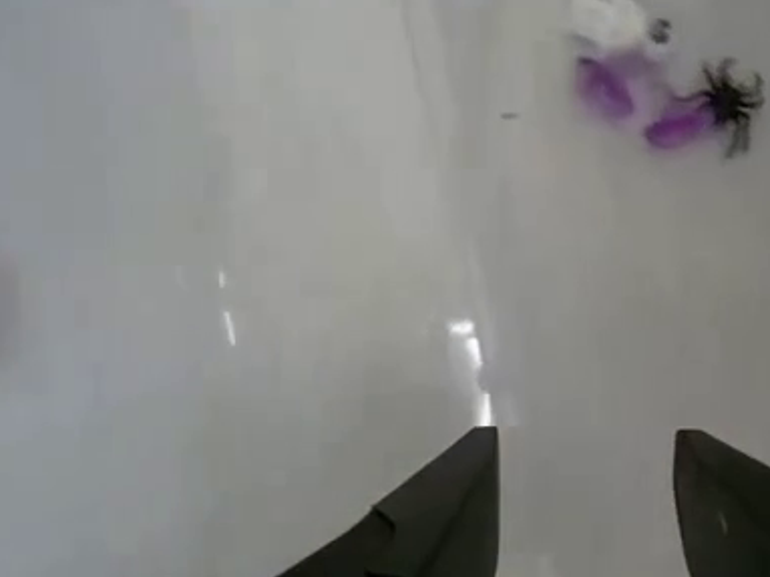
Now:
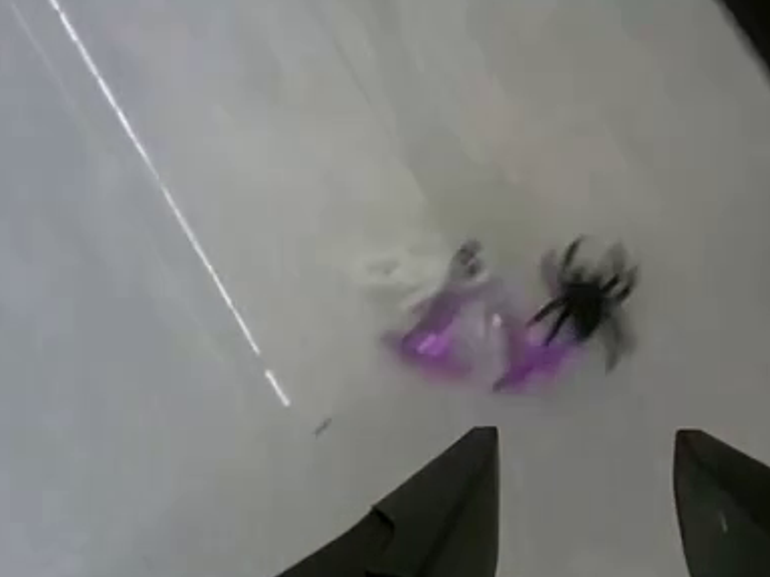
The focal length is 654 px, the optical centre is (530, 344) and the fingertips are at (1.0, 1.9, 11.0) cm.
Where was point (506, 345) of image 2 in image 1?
[662, 104]
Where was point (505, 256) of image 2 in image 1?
[684, 40]
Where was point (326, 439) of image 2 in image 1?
[510, 130]
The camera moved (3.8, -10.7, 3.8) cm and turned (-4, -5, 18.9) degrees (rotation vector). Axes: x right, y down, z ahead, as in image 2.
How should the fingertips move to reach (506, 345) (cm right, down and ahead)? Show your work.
Same point in image 1: (662, 104)
Lens distortion: small
With the camera's turn undone = (662, 104) rotated by (4, 5, -18.9) degrees = (629, 6)
Shift in y = 6 - 345 = -339 px
Pixels from centre = 6 - 344 = -338 px
Depth = (focal length × move down - pixels from centre × move ahead) / shift = (654 × (-10.7) - (-338) × 3.8) / (-339) = (-6997.8 - (-1284.4)) / (-339) = -5713.4 / (-339) = 16.9 cm
Right of the camera = (x - centre x) × depth / focal length = (506 - 530) × 16.9 / 654 = -0.6 cm
Down from the camera = (y - centre y) × depth / focal length = (345 - 344) × 16.9 / 654 = 0.0 cm
Offset = (right, down, depth) - fingertips = (-0.6, 0.0, 16.9) - (1.0, 1.9, 11.0) = (-1.6, -1.9, 5.9) cm
If I closed now, would that point be between the fingertips? no
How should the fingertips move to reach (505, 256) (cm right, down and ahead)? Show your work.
Same point in image 1: (684, 40)
Lens distortion: small
With the camera's turn undone = (684, 40) rotated by (4, 5, -18.9) degrees = (630, -69)
Shift in y = -69 - 256 = -325 px
Pixels from centre = -69 - 344 = -413 px
Depth = (focal length × move down - pixels from centre × move ahead) / shift = (654 × (-10.7) - (-413) × 3.8) / (-325) = (-6997.8 - (-1569.4)) / (-325) = -5428.4 / (-325) = 16.7 cm
Right of the camera = (x - centre x) × depth / focal length = (505 - 530) × 16.7 / 654 = -0.6 cm
Down from the camera = (y - centre y) × depth / focal length = (256 - 344) × 16.7 / 654 = -2.2 cm
Offset = (right, down, depth) - fingertips = (-0.6, -2.2, 16.7) - (1.0, 1.9, 11.0) = (-1.6, -4.1, 5.7) cm
If I closed now, would that point be between the fingertips? no
